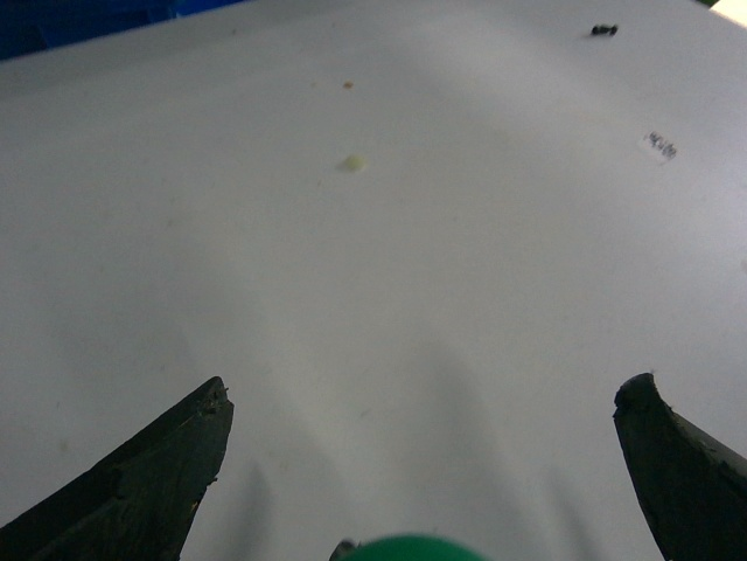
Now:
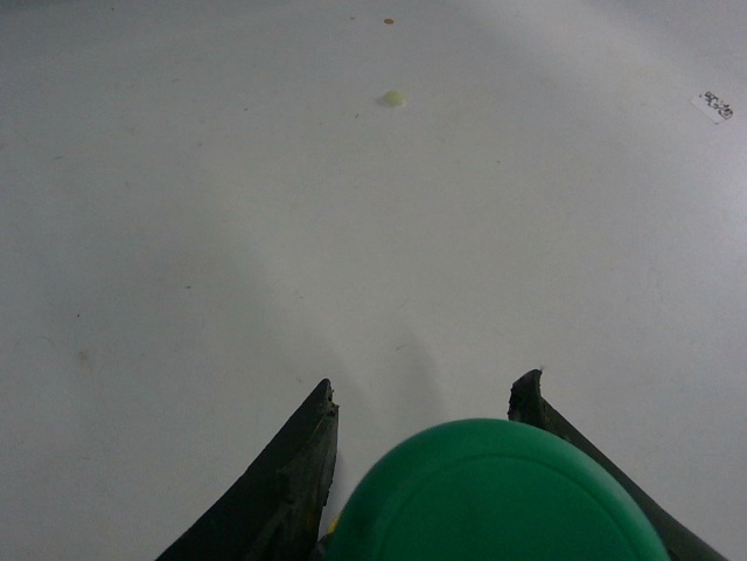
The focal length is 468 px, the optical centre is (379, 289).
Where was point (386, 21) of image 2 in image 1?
[345, 85]
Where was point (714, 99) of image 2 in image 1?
[659, 139]
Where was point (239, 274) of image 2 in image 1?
[210, 353]
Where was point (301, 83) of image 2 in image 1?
[265, 155]
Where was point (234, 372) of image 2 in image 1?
hidden
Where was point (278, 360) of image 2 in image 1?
[249, 438]
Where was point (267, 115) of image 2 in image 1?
[233, 189]
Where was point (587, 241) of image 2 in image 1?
[542, 293]
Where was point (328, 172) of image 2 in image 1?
[292, 243]
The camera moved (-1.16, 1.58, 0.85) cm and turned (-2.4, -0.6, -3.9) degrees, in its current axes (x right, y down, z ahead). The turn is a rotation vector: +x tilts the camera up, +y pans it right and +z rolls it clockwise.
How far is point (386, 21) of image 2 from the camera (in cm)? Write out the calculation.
Match in image 1: (345, 85)
Lens distortion: small
With the camera's turn undone = (345, 85) rotated by (2.4, 0.6, 3.9) degrees = (364, 60)
Parallax in y = 60 - 21 = 39 px
Pixels from centre = 60 - 289 = -229 px
Depth = (focal length · move down - pixels from centre · move ahead) / parallax = (468 · 1.58 - (-229) · 0.85) / 39 = (739.44 - (-194.65)) / 39 = 934.09 / 39 = 24.0 cm
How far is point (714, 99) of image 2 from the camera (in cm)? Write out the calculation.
Match in image 1: (659, 139)
Lens distortion: small
With the camera's turn undone = (659, 139) rotated by (2.4, 0.6, 3.9) degrees = (680, 136)
Parallax in y = 136 - 99 = 37 px
Pixels from centre = 136 - 289 = -153 px
Depth = (focal length · move down - pixels from centre · move ahead) / parallax = (468 · 1.58 - (-153) · 0.85) / 37 = (739.44 - (-130.05)) / 37 = 869.49 / 37 = 23.5 cm
